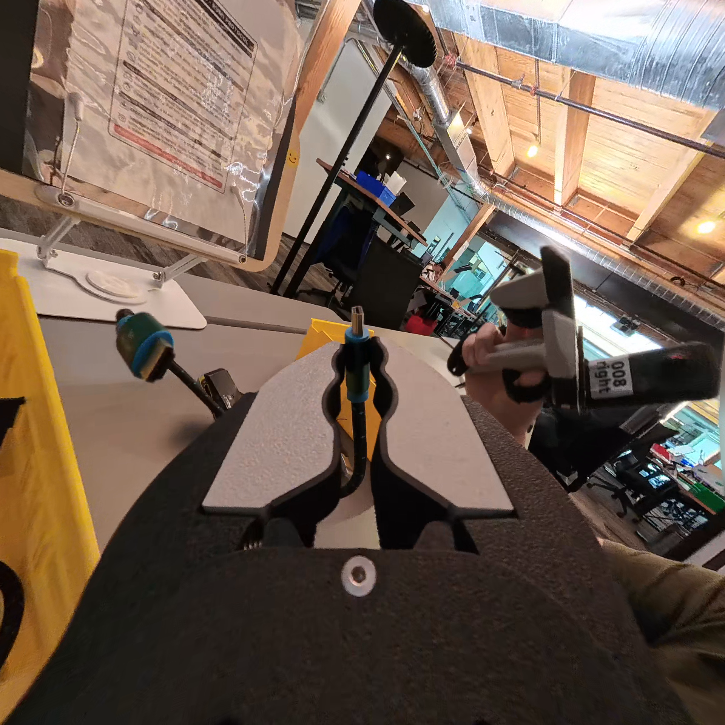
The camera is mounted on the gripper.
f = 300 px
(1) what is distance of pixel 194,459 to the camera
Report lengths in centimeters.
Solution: Roughly 7.3 cm
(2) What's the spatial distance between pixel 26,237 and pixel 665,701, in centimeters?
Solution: Roughly 67.6 cm
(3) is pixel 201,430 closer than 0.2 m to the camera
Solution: No
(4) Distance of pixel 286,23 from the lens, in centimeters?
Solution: Roughly 38.6 cm
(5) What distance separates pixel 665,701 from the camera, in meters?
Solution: Roughly 0.041 m
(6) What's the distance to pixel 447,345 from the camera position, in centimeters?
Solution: Roughly 204.0 cm
